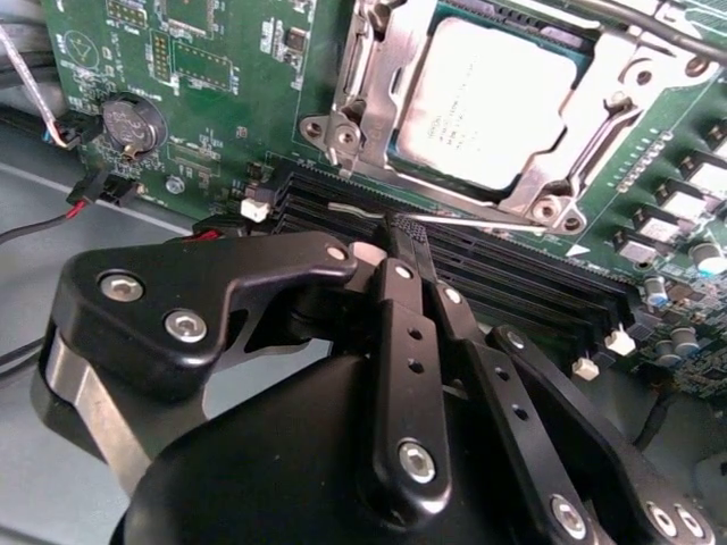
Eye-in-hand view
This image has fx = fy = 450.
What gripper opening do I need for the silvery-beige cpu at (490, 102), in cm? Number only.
4
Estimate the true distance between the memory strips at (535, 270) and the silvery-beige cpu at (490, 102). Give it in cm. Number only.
7
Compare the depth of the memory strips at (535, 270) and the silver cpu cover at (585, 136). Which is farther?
memory strips
